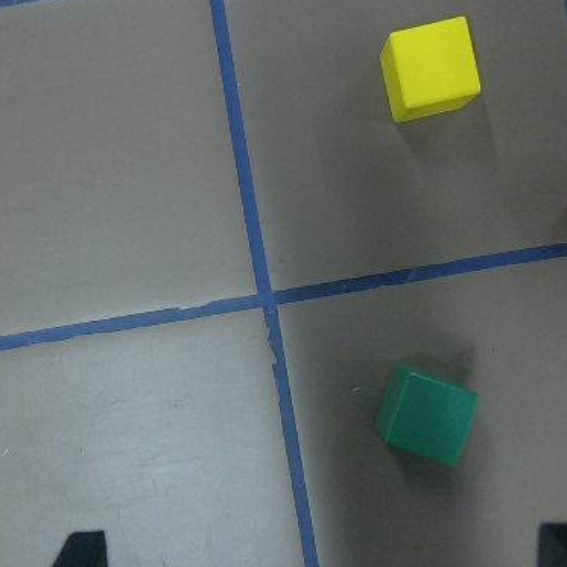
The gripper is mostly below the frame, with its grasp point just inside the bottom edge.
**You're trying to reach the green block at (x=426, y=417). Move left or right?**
That's right.

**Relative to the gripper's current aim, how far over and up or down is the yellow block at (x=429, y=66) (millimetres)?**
Adjust 90 millimetres right and 165 millimetres up.

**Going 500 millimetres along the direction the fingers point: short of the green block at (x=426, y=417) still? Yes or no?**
No.

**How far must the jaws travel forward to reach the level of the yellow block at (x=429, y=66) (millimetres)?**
Approximately 306 millimetres.

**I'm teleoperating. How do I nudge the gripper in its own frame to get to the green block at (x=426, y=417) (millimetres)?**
Move 90 millimetres right, 57 millimetres down and 287 millimetres forward.

